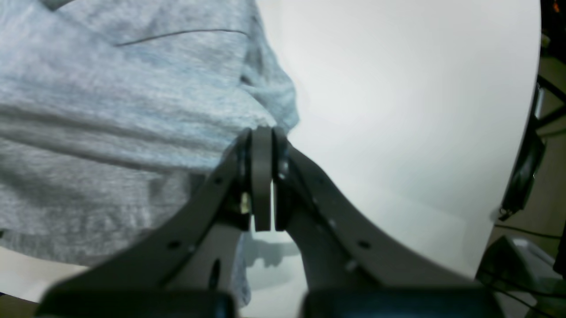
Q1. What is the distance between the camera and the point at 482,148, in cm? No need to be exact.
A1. Its depth is about 30 cm.

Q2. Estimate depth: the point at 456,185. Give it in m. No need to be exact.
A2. Roughly 0.30 m.

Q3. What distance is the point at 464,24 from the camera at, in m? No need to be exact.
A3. Estimated at 0.27 m.

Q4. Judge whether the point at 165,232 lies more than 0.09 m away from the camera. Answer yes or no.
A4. no

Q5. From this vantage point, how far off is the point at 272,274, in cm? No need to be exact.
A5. Approximately 24 cm.

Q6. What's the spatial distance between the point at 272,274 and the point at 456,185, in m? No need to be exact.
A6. My estimate is 0.25 m.

